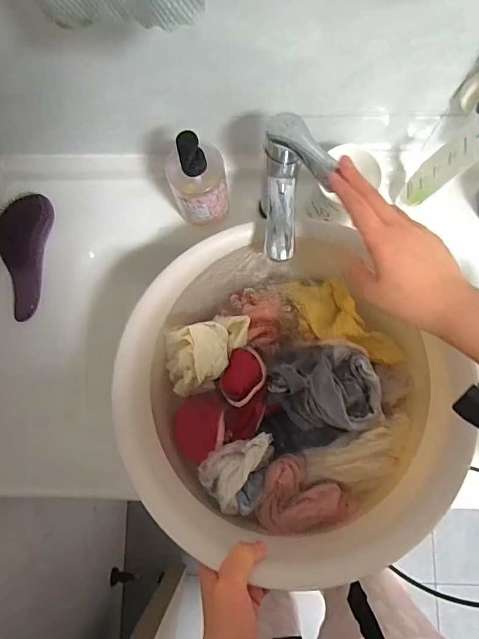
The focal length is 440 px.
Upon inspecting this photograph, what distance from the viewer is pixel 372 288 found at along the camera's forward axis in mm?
409

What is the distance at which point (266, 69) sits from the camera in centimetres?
47.8

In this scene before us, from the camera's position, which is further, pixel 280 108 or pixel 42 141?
pixel 42 141

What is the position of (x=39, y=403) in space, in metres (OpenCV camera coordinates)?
(-0.277, 0.116, 0.614)

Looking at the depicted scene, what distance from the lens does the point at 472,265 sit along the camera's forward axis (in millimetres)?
644

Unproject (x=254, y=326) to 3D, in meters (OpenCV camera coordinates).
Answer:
(0.018, 0.008, 0.529)

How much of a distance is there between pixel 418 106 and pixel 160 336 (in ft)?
1.369

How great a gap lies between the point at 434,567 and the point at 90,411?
1111 millimetres

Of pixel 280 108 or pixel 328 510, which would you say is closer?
pixel 328 510

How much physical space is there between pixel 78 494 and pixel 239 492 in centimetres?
26.4

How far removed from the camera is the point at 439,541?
125.2 cm

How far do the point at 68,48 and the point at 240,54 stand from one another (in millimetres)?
180

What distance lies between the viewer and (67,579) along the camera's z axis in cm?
90.2

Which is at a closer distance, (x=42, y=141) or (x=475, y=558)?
(x=42, y=141)

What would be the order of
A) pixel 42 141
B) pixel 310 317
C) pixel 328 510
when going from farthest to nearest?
pixel 42 141 → pixel 310 317 → pixel 328 510

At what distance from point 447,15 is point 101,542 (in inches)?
46.80

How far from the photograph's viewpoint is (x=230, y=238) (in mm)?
538

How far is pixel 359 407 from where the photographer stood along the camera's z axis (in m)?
0.506

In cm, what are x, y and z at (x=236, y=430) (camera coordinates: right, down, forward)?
(-0.3, 12.5, 50.0)

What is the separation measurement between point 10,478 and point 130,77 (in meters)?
0.518

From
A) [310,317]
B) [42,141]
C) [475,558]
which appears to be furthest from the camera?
[475,558]

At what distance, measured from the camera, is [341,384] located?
49.9cm

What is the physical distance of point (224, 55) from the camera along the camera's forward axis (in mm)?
461
